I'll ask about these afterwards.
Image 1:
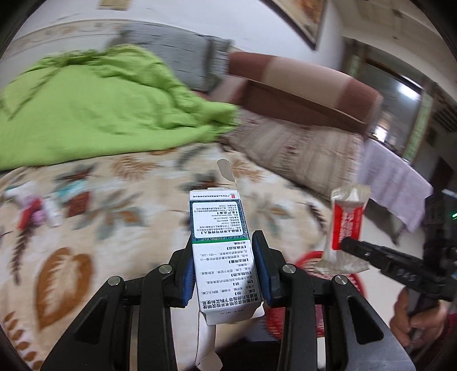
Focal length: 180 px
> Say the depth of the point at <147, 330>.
Roughly 4 centimeters
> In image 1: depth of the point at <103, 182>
Roughly 36 centimeters
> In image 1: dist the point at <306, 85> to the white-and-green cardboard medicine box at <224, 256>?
Roughly 86 centimeters
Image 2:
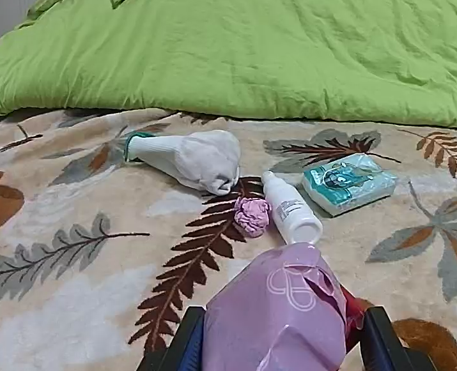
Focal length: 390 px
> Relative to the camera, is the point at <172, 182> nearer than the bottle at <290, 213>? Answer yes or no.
No
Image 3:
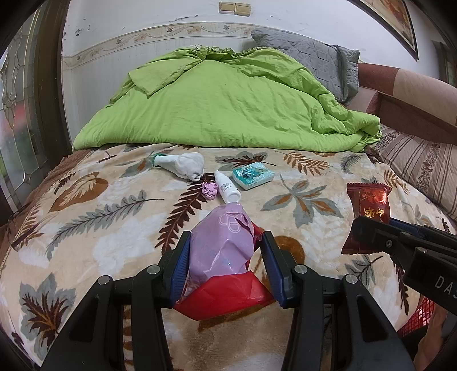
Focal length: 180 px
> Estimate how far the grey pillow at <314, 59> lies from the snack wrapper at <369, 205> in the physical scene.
Roughly 94 centimeters
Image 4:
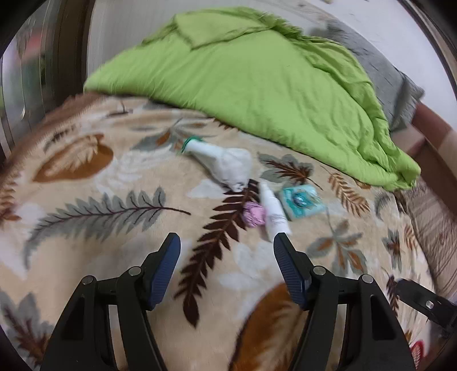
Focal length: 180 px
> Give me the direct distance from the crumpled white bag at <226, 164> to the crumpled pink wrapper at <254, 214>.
Roughly 7 centimeters
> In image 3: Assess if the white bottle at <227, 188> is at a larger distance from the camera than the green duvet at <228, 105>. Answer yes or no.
No
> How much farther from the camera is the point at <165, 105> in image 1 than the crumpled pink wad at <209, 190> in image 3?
34 centimeters
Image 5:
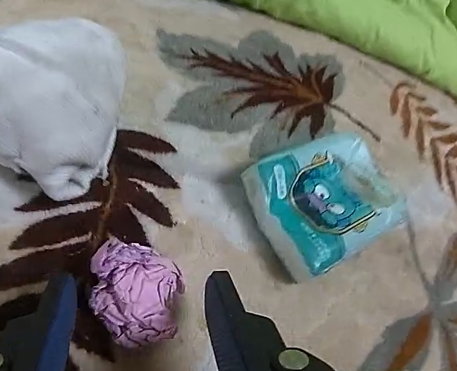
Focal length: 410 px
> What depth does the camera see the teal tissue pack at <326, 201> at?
Roughly 17 centimeters
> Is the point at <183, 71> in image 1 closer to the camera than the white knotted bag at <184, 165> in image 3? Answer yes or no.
No
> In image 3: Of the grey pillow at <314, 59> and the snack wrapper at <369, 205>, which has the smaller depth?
The snack wrapper
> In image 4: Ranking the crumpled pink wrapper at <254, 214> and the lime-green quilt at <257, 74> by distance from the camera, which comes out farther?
The lime-green quilt
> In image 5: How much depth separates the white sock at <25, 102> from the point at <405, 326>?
Roughly 7 centimeters
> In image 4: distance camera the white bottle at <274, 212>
Roughly 23 centimeters
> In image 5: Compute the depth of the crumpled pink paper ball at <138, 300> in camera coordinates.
Roughly 11 centimeters
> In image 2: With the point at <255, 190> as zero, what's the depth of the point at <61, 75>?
Roughly 16 centimeters
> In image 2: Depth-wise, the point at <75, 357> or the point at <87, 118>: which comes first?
The point at <75, 357>
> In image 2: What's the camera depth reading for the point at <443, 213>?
Roughly 32 centimeters
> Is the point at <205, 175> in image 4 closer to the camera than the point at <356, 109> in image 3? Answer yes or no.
Yes
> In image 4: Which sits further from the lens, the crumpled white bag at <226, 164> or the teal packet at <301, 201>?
The teal packet
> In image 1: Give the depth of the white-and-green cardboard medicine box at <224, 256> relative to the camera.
Roughly 9 centimeters
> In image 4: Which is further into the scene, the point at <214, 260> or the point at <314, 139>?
The point at <314, 139>
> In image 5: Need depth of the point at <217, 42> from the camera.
Roughly 26 centimeters
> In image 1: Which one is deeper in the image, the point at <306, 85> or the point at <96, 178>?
The point at <306, 85>
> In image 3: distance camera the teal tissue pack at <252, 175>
Roughly 35 centimeters
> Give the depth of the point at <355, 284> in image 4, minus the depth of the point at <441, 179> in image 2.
-31 centimeters
